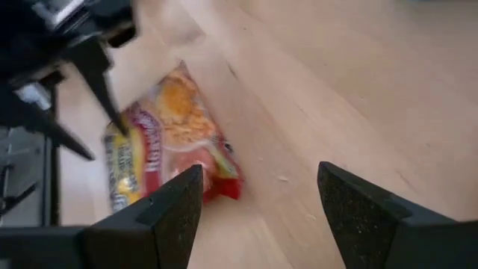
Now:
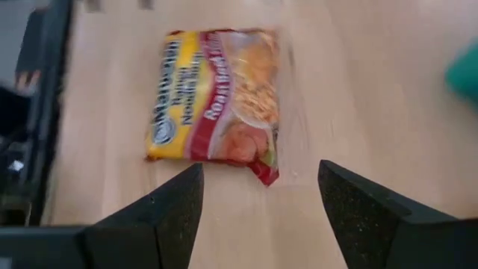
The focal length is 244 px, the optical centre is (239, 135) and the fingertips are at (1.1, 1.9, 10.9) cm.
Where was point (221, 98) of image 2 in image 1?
[155, 145]
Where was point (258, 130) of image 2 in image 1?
[198, 150]
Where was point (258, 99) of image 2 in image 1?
[190, 125]
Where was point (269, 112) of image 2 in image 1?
[204, 129]
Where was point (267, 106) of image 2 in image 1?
[200, 126]
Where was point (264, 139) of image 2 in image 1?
[208, 154]
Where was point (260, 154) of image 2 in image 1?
[213, 172]
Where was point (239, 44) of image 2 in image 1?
[155, 95]
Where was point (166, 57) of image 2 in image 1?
[108, 144]
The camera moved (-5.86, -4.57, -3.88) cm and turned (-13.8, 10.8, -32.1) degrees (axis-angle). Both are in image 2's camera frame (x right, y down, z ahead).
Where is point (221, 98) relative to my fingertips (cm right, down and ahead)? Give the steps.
Match in image 1: (155, 145)
Lens distortion: small
With the camera's turn undone = (155, 145) rotated by (13.8, -10.8, 32.1) degrees = (123, 20)
Parallax in x = 123 - 221 = -98 px
Pixels from centre = 123 - 239 = -116 px
Depth = (focal length * move right - pixels from centre * move ahead) / parallax = (244 * (-5.86) - (-116) * (-3.88)) / (-98) = (-1429.84 - 450.08) / (-98) = -1879.92 / (-98) = 19.2 cm
Right of the camera = (x - centre x) * depth / focal length = (221 - 239) * 19.2 / 244 = -1.4 cm
Down from the camera = (y - centre y) * depth / focal length = (98 - 135) * 19.2 / 244 = -2.9 cm
From the fingertips = (right, down, depth) - fingertips = (-1.4, -2.9, 19.2) - (1.1, 1.9, 10.9) = (-2.5, -4.8, 8.3) cm
Between the fingers? no
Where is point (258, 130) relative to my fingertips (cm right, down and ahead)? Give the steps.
Match in image 1: (198, 150)
Lens distortion: small
With the camera's turn undone = (198, 150) rotated by (13.8, -10.8, 32.1) degrees = (164, 53)
Parallax in x = 164 - 258 = -94 px
Pixels from centre = 164 - 239 = -75 px
Depth = (focal length * move right - pixels from centre * move ahead) / parallax = (244 * (-5.86) - (-75) * (-3.88)) / (-94) = (-1429.84 - 291) / (-94) = -1720.84 / (-94) = 18.3 cm
Right of the camera = (x - centre x) * depth / focal length = (258 - 239) * 18.3 / 244 = 1.4 cm
Down from the camera = (y - centre y) * depth / focal length = (130 - 135) * 18.3 / 244 = -0.4 cm
From the fingertips = (right, down, depth) - fingertips = (1.4, -0.4, 18.3) - (1.1, 1.9, 10.9) = (0.3, -2.3, 7.4) cm
Between the fingers? no
